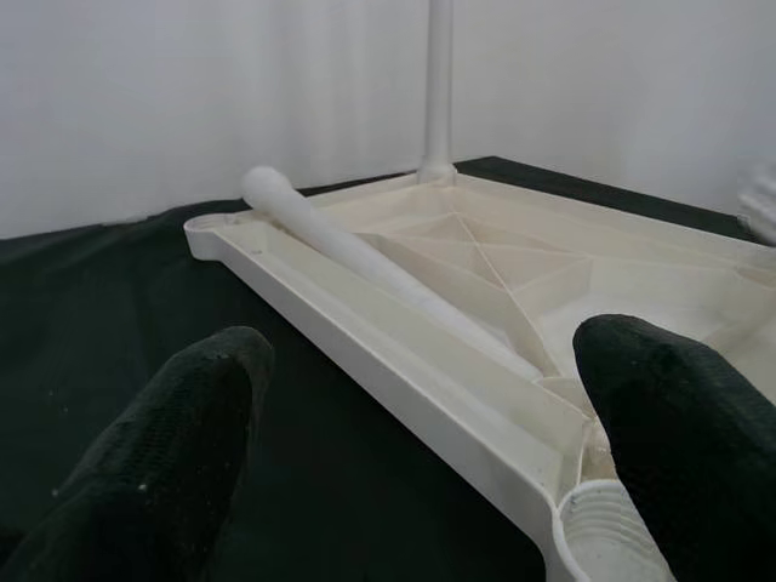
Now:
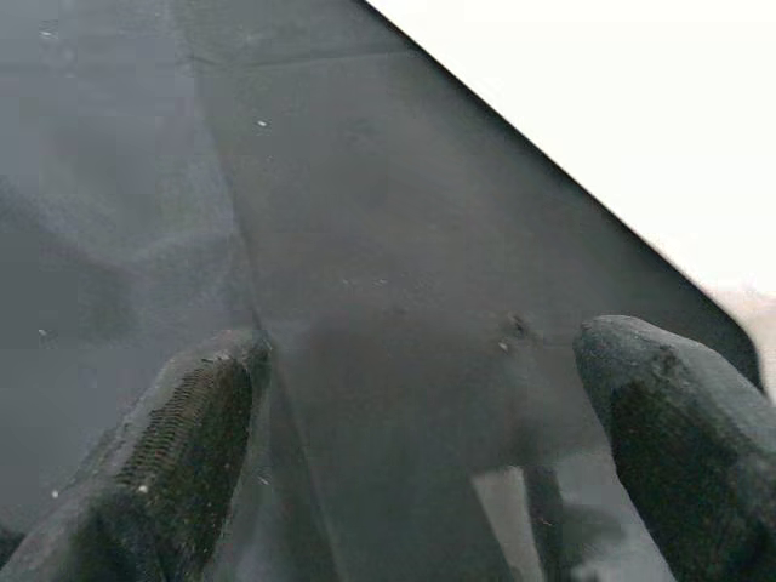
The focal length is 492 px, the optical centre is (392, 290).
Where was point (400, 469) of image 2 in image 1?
out of view
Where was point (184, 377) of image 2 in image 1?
on the gripper
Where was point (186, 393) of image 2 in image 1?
on the gripper
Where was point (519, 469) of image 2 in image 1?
out of view
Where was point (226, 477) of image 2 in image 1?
on the gripper
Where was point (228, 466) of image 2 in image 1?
on the gripper
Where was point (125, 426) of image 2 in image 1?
on the gripper
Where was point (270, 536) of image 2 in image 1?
out of view
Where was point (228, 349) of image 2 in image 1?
on the gripper
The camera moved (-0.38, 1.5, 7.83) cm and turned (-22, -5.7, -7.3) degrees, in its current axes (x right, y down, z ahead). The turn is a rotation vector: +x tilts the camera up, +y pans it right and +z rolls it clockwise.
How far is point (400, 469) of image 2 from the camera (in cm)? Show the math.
Same point in image 1: out of view, so can't triangulate
Estimated depth: about 11.8 cm
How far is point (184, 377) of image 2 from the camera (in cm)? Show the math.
Same point in image 1: it moves with the camera, so can't triangulate
Estimated depth: about 7.0 cm
